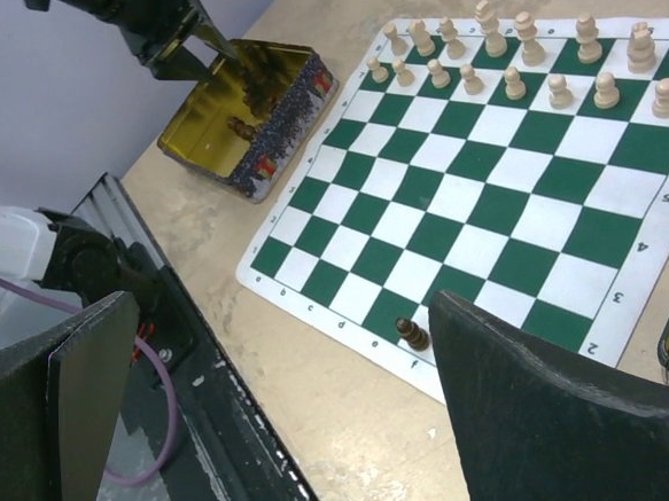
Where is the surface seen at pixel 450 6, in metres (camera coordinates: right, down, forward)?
(0.118, -0.252, 0.525)

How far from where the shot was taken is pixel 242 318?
48.2cm

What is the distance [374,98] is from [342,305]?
0.226 m

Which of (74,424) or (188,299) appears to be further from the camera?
(188,299)

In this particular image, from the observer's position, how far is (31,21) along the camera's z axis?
58.0 cm

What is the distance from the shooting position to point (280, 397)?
422 mm

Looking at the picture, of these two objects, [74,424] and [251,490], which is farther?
[251,490]

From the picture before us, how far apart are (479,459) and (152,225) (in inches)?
23.02

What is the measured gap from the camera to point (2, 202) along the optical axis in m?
0.673

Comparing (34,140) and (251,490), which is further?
(34,140)

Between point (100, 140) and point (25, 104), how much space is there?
0.362 ft

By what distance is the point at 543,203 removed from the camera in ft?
1.255

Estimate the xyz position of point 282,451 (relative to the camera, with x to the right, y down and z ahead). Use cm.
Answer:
(-4.3, 16.2, 40.0)

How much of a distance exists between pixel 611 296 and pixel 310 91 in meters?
0.345

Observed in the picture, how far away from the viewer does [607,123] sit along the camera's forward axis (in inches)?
15.16

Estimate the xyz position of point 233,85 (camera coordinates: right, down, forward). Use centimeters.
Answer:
(-13.3, -21.6, 64.1)

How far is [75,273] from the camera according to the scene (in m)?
0.436

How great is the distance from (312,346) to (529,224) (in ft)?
0.647

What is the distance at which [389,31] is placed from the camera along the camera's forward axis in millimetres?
506

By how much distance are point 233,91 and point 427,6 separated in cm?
25.7

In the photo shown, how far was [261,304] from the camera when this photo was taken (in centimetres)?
47.7

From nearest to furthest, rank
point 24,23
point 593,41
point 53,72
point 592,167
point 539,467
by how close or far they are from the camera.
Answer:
point 539,467 < point 592,167 < point 593,41 < point 24,23 < point 53,72

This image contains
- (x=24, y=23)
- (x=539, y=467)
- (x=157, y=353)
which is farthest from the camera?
(x=24, y=23)
